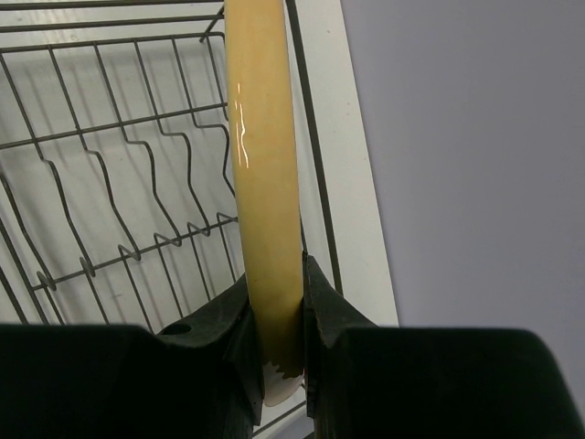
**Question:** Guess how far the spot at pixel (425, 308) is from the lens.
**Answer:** 0.490 m

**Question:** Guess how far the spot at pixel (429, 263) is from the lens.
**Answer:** 0.448 m

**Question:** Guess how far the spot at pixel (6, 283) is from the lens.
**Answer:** 0.291 m

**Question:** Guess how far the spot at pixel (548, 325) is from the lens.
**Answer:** 0.340 m

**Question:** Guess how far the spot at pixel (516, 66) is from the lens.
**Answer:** 0.275 m

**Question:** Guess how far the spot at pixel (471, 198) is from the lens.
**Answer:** 0.358 m

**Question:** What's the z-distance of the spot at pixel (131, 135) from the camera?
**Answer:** 0.315 m

